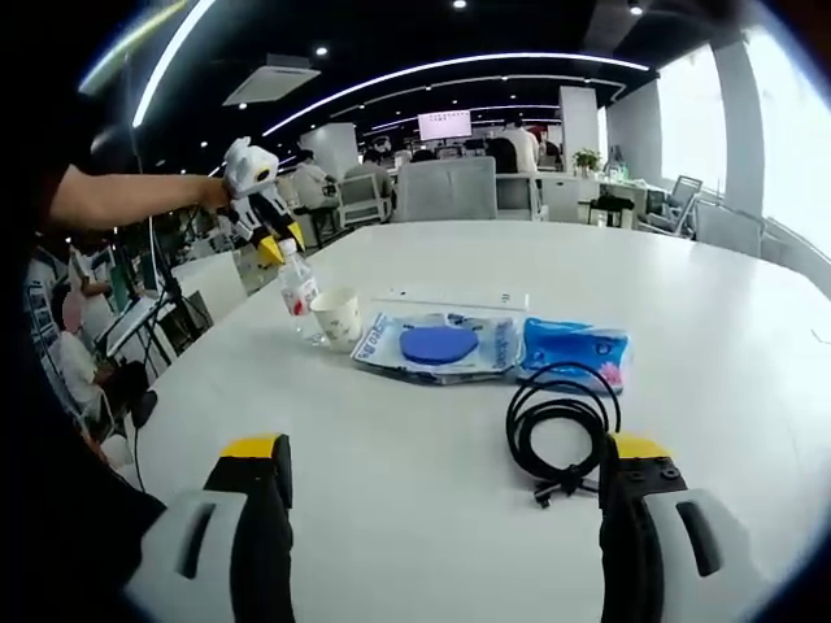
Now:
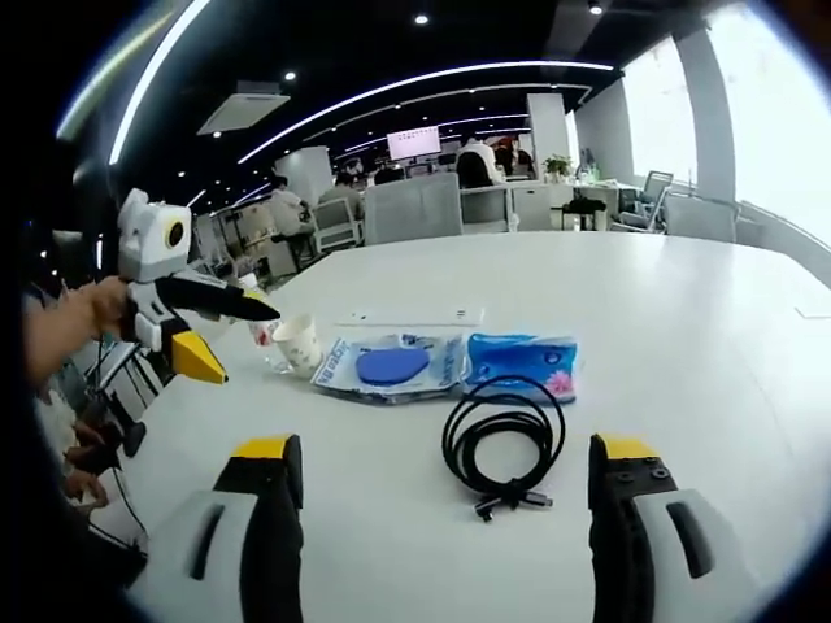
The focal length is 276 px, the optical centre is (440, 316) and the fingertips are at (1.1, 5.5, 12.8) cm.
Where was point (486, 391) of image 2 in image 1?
[544, 377]
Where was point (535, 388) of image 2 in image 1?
[592, 377]
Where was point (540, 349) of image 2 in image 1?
[593, 339]
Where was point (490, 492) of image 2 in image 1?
[549, 478]
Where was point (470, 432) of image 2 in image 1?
[526, 417]
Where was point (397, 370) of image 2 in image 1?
[447, 350]
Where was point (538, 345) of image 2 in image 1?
[592, 335]
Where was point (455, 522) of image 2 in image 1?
[511, 507]
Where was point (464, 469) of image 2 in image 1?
[522, 453]
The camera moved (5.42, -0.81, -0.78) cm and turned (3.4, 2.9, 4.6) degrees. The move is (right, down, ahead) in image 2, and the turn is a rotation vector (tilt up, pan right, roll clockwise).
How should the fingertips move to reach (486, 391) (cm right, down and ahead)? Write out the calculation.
Match in image 1: (544, 377)
Lens distortion: too large to triangulate
Depth by eye ≈ 30.9 cm
Right of the camera ≈ 5.3 cm
Down from the camera ≈ 8.6 cm
From the fingertips = (right, down, depth) − fingertips = (5.3, 8.6, 30.9) − (1.1, 5.5, 12.8) = (4.2, 3.1, 18.1) cm
Between the fingers? no
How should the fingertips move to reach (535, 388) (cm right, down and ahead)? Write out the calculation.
Match in image 1: (592, 377)
Lens distortion: too large to triangulate
Depth by eye ≈ 30.3 cm
Right of the camera ≈ 11.2 cm
Down from the camera ≈ 8.4 cm
From the fingertips = (right, down, depth) − fingertips = (11.2, 8.4, 30.3) − (1.1, 5.5, 12.8) = (10.1, 2.9, 17.5) cm
Between the fingers? no
